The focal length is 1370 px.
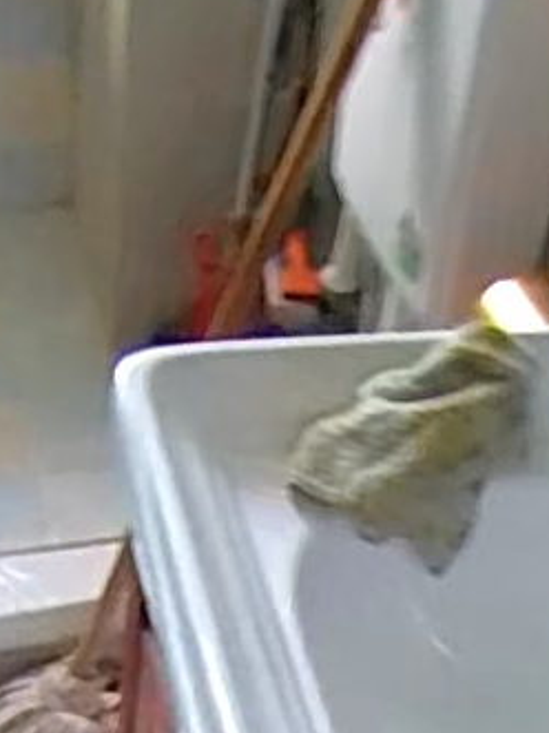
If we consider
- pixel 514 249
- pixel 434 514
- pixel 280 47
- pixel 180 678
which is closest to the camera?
pixel 180 678

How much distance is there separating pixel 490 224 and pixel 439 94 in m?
0.158

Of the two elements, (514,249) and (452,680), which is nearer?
(452,680)

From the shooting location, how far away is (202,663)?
617 mm

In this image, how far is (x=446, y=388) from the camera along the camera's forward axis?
78.7 cm

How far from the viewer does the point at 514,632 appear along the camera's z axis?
0.771m

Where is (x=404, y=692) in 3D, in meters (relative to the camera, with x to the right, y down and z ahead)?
(0.074, 0.185, 0.775)

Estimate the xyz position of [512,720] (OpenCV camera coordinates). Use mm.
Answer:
(134, 199, 766)

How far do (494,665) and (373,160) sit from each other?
811 millimetres

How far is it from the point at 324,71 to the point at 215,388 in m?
0.789

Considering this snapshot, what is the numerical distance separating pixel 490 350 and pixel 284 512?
0.514 ft

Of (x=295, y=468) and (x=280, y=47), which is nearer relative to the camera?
(x=295, y=468)

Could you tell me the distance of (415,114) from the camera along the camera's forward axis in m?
1.363

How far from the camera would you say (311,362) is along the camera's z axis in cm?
80.5

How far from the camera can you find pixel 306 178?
1.652m

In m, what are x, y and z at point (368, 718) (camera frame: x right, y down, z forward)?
(0.054, 0.200, 0.775)

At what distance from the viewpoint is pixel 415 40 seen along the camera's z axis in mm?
1302

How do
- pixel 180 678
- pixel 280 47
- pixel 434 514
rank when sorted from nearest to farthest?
pixel 180 678, pixel 434 514, pixel 280 47

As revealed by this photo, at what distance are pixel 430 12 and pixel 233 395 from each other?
0.621 m

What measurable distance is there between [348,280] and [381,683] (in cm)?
98.7

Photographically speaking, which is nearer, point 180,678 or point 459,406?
point 180,678

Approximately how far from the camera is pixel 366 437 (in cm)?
76.9

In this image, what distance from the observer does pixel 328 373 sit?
0.800 meters
